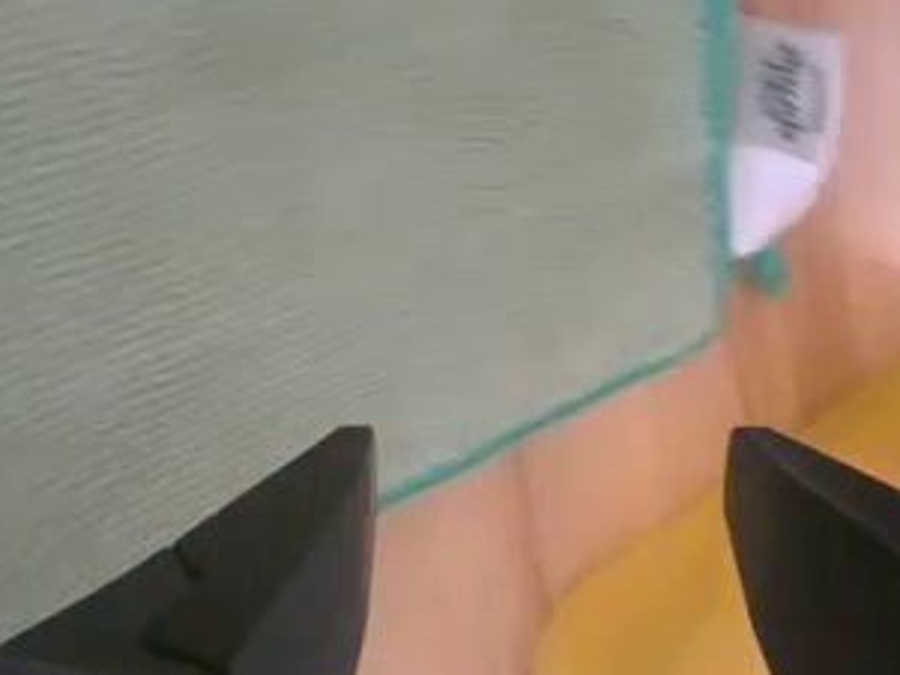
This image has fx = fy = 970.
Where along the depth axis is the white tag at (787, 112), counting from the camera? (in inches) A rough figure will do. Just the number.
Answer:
8
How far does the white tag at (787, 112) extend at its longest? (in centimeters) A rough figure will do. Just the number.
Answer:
4
